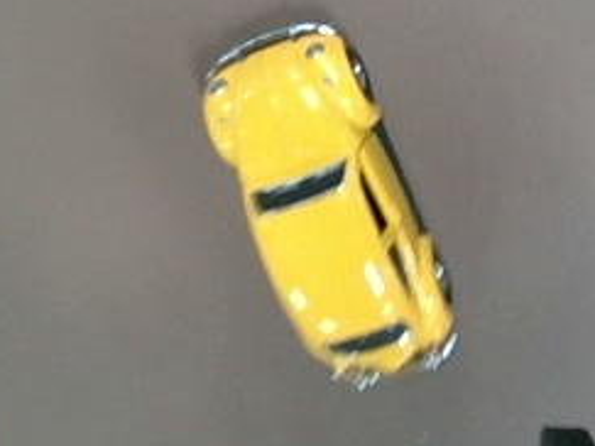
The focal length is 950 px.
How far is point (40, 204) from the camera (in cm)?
31.0
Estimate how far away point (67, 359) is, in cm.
32.4
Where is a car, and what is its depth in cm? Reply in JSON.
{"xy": [356, 268], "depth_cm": 26.3}
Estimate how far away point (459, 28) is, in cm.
27.5
